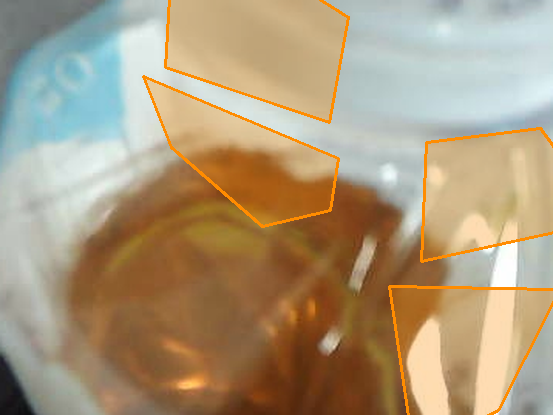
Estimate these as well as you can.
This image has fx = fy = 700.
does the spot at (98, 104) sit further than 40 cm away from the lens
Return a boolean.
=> False
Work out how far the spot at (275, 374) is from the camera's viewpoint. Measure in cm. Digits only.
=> 17.3
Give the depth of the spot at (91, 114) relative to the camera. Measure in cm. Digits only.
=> 24.9
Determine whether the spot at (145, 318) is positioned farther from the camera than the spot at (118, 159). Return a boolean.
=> False
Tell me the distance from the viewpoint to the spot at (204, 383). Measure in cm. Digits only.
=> 15.8
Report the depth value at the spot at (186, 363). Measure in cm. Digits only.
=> 16.4
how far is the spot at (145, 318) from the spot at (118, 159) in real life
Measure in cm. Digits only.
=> 7.8
